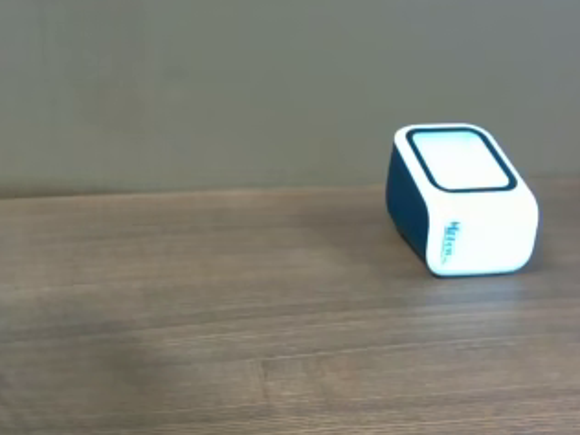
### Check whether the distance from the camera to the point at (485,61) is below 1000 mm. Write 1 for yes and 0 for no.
1

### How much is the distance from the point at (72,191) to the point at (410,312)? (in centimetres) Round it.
37 cm.

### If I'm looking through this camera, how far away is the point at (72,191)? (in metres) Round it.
0.61 m.

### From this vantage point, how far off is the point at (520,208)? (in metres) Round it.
0.49 m.

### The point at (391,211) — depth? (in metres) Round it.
0.57 m.

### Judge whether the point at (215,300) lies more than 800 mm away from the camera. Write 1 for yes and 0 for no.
0

